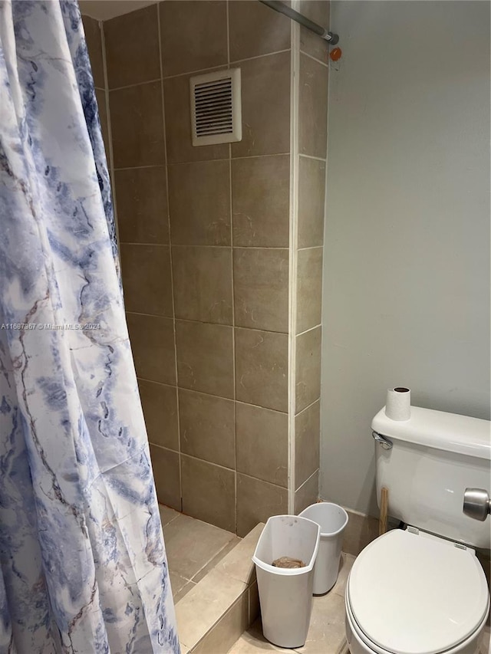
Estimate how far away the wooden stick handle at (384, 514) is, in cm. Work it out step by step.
Edges: (385, 488), (382, 534)
Actual span ≈ 15.5 cm
Span in pixels = √((385 - 382)² + (534 - 488)²) = 46 px
Focal length ≈ 480 px
Distance = focal length · actual span / span in pixels = 480 · 15.5 / 46 = 161.7 cm
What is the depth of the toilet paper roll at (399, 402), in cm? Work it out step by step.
Edges: (398, 387), (398, 421)
Actual span ≈ 10.9 cm
Span in pixels = 421 - 387 = 34 px
Distance = focal length · actual span / span in pixels = 480 · 10.9 / 34 = 153.9 cm
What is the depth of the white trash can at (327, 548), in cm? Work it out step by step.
Edges: (315, 503), (330, 590)
Actual span ≈ 32.1 cm
Span in pixels = √((330 - 315)² + (590 - 503)²) = 88 px
Distance = focal length · actual span / span in pixels = 480 · 32.1 / 88 = 175.1 cm
